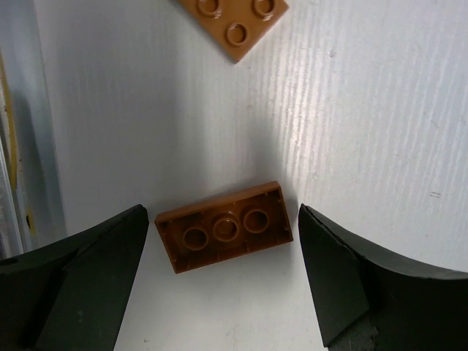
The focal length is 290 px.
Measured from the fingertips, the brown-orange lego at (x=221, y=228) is 0.9 cm away.
